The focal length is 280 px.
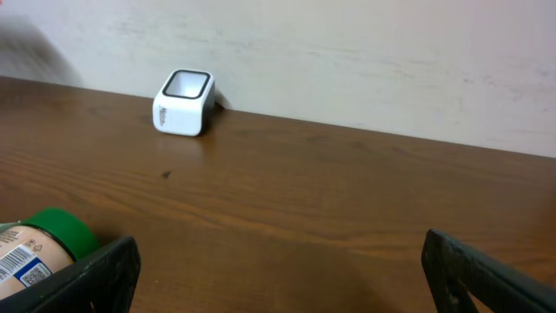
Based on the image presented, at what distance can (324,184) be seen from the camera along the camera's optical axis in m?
0.41

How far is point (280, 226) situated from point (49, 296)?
0.28 m

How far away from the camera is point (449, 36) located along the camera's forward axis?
493mm

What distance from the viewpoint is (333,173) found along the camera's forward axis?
445 mm

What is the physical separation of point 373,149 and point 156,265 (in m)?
0.41

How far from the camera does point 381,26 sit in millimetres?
502

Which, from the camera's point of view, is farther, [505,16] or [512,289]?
[505,16]

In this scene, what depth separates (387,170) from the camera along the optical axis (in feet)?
1.53

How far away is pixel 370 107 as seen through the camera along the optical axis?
0.58 metres

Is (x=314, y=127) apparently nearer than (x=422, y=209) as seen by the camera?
No

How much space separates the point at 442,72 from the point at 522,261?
344 mm

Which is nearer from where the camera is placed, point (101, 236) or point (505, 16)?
point (101, 236)

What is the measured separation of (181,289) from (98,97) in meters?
0.54

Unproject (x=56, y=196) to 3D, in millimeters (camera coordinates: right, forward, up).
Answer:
(-269, 342, -51)

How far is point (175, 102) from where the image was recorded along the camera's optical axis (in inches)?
18.82

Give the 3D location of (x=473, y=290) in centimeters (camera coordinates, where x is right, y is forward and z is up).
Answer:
(5.1, 7.2, -3.5)

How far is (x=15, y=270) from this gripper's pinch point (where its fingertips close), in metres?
0.21

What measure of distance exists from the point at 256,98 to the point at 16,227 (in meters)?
0.46

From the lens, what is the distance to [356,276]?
0.28 metres

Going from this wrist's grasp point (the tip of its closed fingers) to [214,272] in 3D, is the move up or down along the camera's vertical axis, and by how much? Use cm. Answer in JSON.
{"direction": "down", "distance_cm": 7.9}

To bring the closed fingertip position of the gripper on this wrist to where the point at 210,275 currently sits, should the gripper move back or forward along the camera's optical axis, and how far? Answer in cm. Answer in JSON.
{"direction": "forward", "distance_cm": 17.4}

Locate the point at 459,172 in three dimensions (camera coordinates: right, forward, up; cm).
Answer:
(31.7, 48.2, -3.0)

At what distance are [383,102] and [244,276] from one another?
44.6 centimetres

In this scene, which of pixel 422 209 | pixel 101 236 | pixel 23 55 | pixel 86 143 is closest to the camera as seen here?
pixel 101 236

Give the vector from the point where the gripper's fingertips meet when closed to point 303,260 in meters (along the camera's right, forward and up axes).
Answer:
(0.030, 0.200, -0.075)

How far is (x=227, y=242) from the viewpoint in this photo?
0.31 meters

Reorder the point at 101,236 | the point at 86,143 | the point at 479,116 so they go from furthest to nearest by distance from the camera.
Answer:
the point at 479,116 → the point at 86,143 → the point at 101,236
